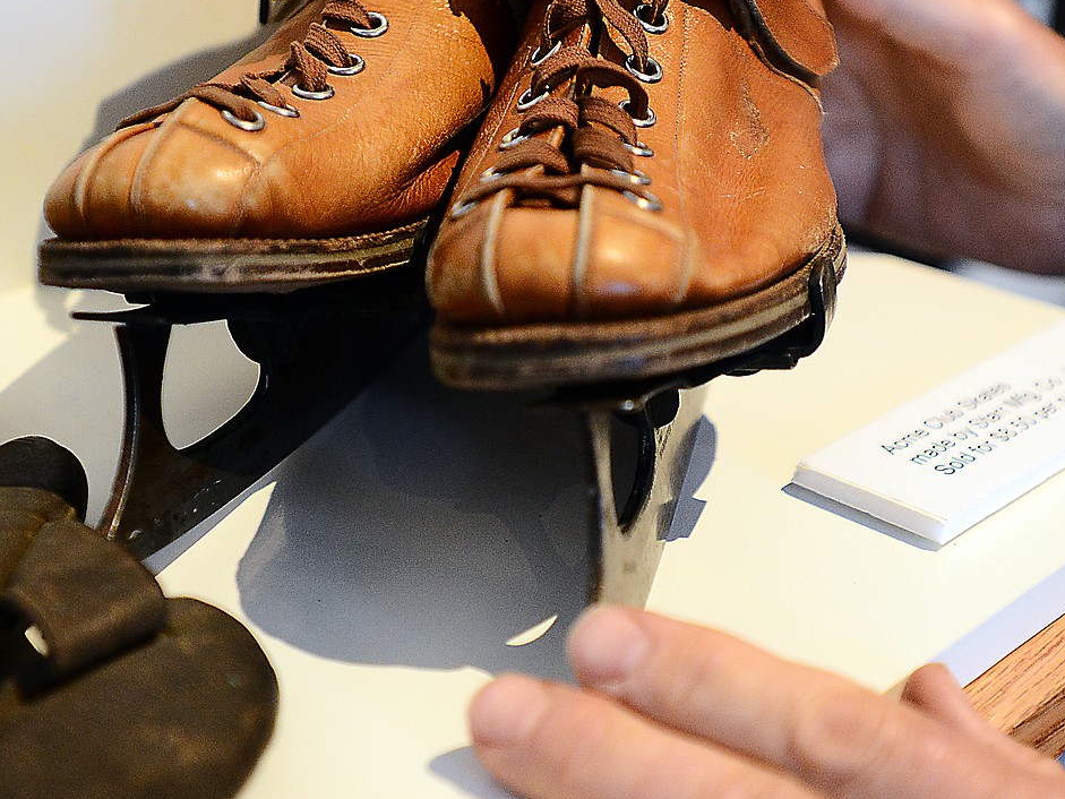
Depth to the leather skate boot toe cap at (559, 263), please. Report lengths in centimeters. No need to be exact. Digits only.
43
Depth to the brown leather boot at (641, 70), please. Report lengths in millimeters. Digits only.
496
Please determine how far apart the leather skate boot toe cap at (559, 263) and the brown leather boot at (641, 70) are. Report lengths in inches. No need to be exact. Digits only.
3
